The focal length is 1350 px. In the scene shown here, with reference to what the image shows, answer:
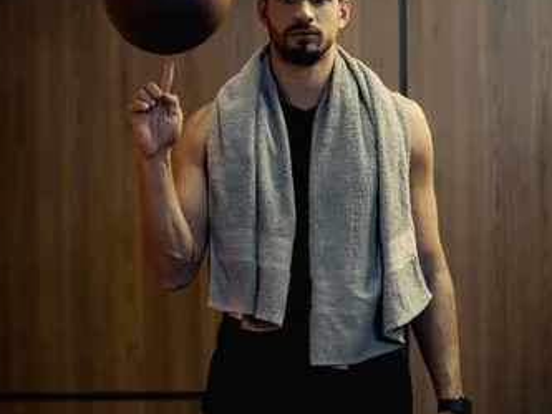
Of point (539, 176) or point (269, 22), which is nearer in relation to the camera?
point (269, 22)

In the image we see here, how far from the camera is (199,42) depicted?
2296 mm

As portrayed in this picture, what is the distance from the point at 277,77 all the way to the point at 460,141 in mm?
1565

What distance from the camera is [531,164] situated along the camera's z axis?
417 cm

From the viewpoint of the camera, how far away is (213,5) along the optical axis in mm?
2281

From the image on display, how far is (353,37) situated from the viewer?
4.08 m

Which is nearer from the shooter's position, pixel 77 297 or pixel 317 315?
pixel 317 315

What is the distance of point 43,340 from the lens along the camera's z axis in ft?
13.8

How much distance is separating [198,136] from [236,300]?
1.18 ft

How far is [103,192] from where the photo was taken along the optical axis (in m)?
4.16

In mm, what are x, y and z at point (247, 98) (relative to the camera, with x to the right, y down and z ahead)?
(-55, -214, 2651)

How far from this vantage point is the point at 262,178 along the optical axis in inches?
102

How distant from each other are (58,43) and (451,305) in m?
1.91

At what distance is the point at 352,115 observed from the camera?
104 inches

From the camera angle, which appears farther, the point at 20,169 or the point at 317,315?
the point at 20,169

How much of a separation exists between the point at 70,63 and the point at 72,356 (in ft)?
2.98

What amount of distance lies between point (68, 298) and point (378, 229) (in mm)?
1794

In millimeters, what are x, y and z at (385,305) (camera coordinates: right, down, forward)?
(206, 185, 2538)

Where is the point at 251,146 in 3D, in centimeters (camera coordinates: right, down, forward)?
(-5, -12, 260)

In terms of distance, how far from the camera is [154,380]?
4.19m

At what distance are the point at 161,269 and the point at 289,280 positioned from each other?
0.24 metres
